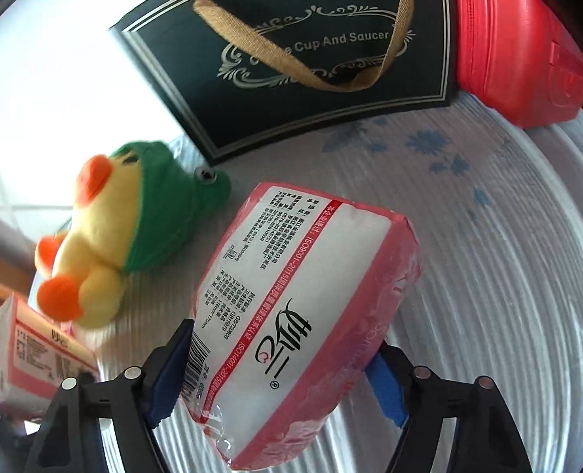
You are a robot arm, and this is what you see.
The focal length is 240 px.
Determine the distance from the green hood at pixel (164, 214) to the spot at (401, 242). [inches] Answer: About 6.4 inches apart.
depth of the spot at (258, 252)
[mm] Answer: The spot at (258, 252) sits about 94 millimeters away.
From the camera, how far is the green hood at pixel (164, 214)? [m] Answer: I'd say 0.167 meters.
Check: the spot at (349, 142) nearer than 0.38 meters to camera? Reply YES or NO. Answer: YES
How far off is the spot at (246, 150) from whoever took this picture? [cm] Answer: 23.6 centimeters or so.
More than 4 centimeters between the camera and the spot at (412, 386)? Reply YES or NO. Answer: YES
